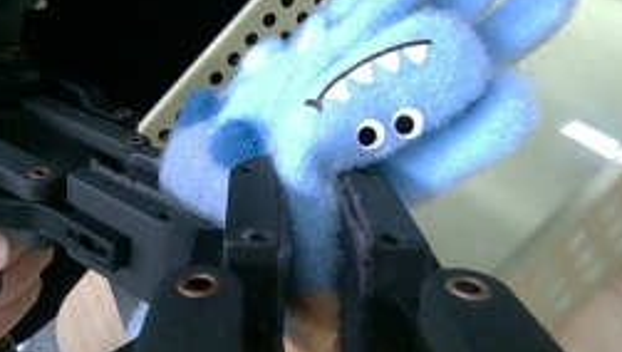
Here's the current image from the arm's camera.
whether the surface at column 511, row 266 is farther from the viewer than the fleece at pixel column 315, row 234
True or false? true
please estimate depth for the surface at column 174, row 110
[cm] 30.4 centimeters, roughly.
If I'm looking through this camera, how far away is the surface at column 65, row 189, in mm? The depth is 127 millimeters.
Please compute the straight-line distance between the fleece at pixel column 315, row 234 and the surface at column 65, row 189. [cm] approx 7.4 centimeters
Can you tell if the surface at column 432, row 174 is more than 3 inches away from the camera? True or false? true
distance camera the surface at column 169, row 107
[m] The camera is 0.302 meters from the surface at column 169, row 107.
